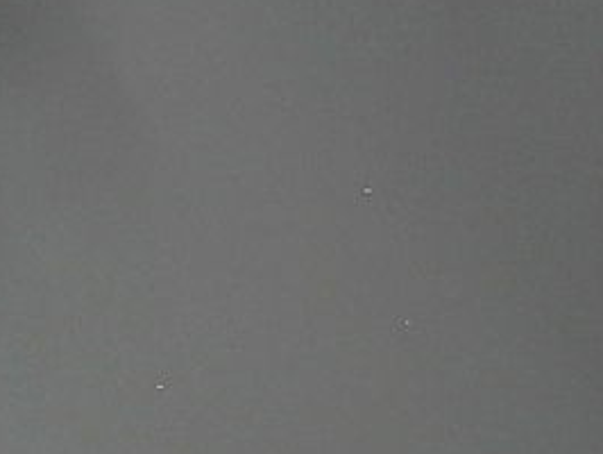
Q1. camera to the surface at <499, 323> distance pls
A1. The camera is 37.2cm from the surface at <499, 323>.

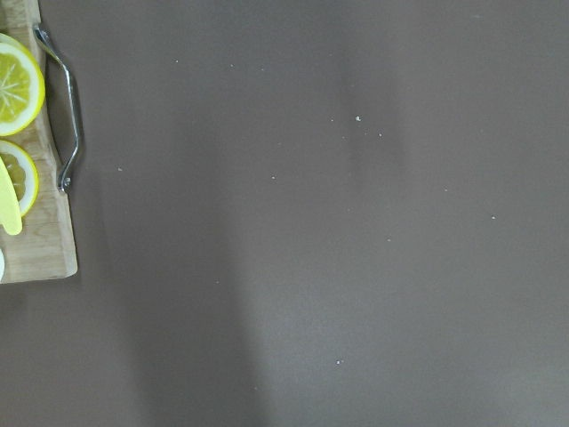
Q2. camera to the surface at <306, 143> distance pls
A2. The camera is 29.8cm from the surface at <306, 143>.

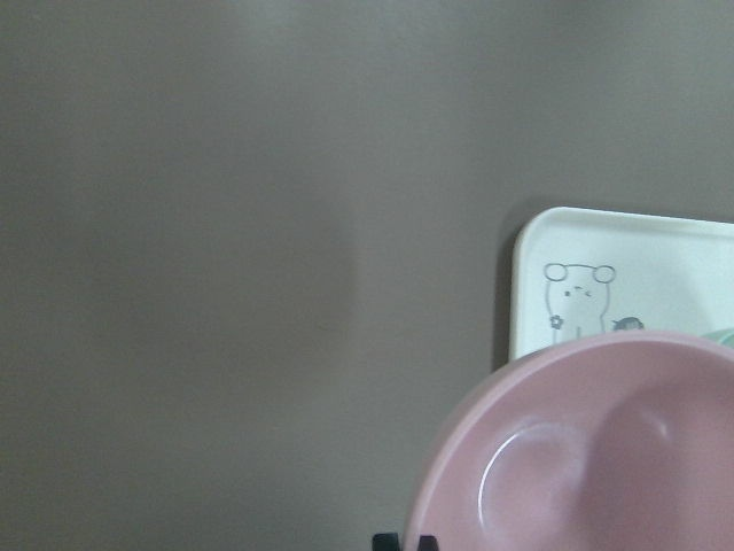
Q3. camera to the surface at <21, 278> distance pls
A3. The camera is 24.5cm from the surface at <21, 278>.

